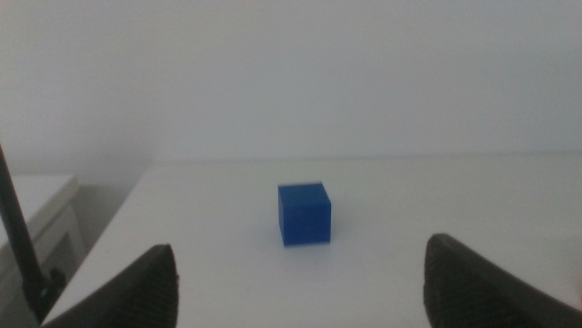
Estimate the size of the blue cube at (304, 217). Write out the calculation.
Actual size ~ 6.8 cm
Edges: (303, 184), (306, 243)
Apparent size = sqrt((306 - 303)**2 + (243 - 184)**2) = 59 px
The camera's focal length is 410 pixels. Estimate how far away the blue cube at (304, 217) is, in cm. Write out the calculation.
Distance = focal length * actual size / apparent size = 410 * 6.8 / 59 = 47.3 cm
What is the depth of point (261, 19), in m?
0.575
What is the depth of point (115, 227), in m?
0.505
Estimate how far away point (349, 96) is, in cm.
62.4
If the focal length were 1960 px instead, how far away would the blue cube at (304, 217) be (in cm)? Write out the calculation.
Distance = focal length * actual size / apparent size = 1960 * 6.8 / 59 = 225.9 cm
